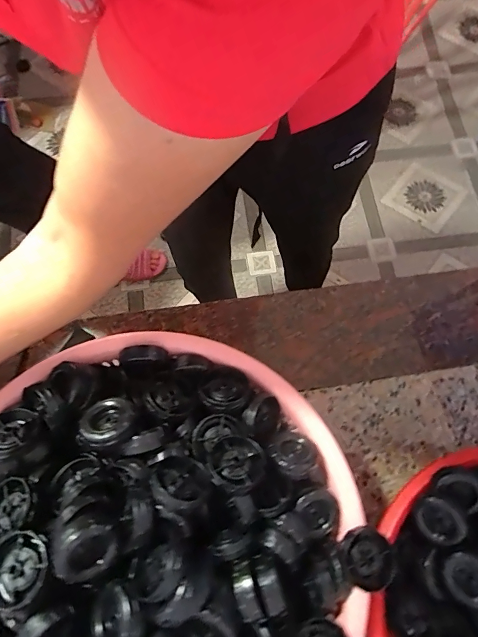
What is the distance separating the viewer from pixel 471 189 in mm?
1374

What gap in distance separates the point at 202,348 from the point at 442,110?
1.56 metres

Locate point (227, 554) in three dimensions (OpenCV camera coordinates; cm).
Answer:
(-1.0, 19.7, 33.1)

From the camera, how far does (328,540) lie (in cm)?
37.3

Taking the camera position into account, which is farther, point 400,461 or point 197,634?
point 400,461

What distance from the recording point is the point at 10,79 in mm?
1444

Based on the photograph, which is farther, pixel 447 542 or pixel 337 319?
pixel 337 319

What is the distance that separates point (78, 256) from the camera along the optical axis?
0.24m

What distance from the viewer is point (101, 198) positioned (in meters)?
0.19

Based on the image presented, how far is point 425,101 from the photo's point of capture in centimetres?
149.0

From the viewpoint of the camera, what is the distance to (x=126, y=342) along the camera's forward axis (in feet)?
1.27

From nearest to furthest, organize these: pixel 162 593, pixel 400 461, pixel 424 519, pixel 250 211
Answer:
1. pixel 162 593
2. pixel 424 519
3. pixel 400 461
4. pixel 250 211

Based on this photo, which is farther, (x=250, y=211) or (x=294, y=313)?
(x=250, y=211)

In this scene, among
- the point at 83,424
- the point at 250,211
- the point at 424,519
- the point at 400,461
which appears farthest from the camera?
the point at 250,211

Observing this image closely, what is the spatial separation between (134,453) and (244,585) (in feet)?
0.44

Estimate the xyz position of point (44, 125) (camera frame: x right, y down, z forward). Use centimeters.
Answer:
(-69.0, -68.3, 140.6)

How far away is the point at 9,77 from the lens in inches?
56.83

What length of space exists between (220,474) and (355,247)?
1130 millimetres

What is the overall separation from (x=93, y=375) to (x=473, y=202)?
4.807 feet

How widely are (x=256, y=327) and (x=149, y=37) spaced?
0.43 meters

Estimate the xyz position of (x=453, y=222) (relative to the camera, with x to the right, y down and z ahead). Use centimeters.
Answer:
(73.5, -32.9, 136.1)

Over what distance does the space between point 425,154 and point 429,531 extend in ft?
4.68

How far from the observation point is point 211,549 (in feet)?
1.09
